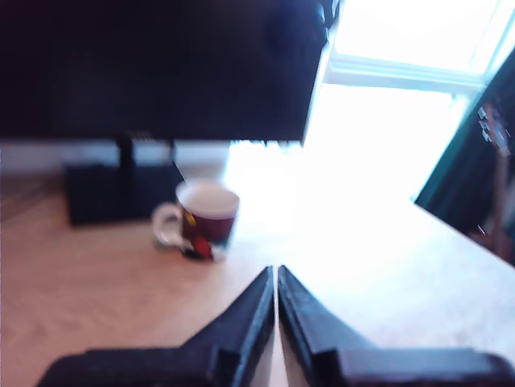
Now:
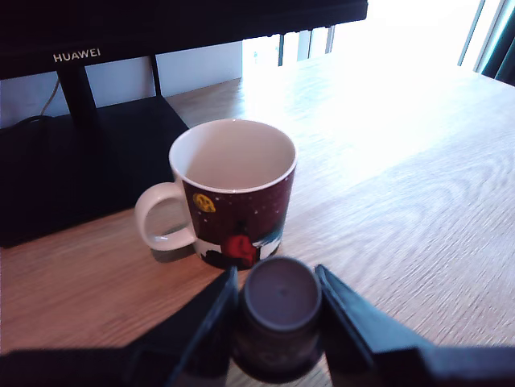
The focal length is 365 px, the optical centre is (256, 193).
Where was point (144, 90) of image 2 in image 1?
[166, 159]
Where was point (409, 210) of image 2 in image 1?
[304, 257]
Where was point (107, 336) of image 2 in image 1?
[125, 278]
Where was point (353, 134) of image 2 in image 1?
[289, 212]
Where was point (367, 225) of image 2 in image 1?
[277, 259]
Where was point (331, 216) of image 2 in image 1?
[259, 251]
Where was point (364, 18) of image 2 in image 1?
[302, 147]
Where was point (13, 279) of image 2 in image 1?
[78, 244]
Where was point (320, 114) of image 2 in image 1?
[273, 196]
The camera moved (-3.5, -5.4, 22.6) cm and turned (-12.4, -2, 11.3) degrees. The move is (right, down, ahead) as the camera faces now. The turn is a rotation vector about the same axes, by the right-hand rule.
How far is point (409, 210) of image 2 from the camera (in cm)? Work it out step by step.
In image 1: (304, 257)
Lens distortion: small
Without the rotation = (304, 257) rotated by (12.4, 2, -11.3) degrees = (320, 166)
Shift in x = 320 - 409 = -89 px
Pixels from centre = 320 - 256 = 64 px
Depth = (focal length · move right - pixels from centre · move ahead) / shift = (365 · (-3.5) - 64 · 22.6) / (-89) = (-1277.5 - 1446.4) / (-89) = -2723.9 / (-89) = 30.6 cm
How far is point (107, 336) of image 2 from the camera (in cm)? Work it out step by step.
In image 1: (125, 278)
Lens distortion: small
Without the rotation = (125, 278) rotated by (12.4, 2, -11.3) degrees = (154, 219)
Shift in y = 219 - 336 = -117 px
Pixels from centre = 219 - 193 = 26 px
Depth = (focal length · move down - pixels from centre · move ahead) / shift = (365 · (-5.4) - 26 · 22.6) / (-117) = (-1971 - 587.6) / (-117) = -2558.6 / (-117) = 21.9 cm
